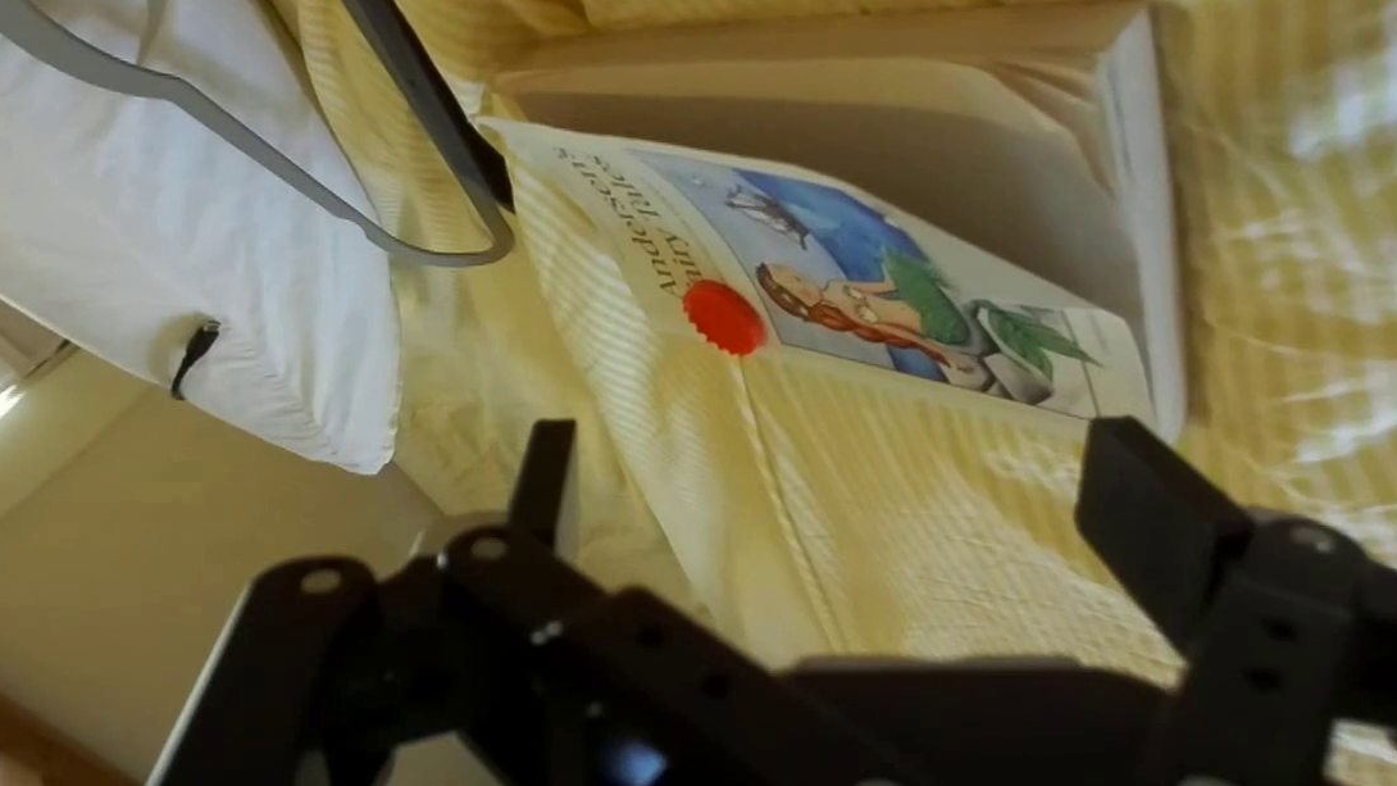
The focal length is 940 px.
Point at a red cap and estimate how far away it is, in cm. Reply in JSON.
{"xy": [719, 310], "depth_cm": 33.6}
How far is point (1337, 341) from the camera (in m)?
0.213
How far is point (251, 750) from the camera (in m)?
0.083
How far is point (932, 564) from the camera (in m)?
0.410
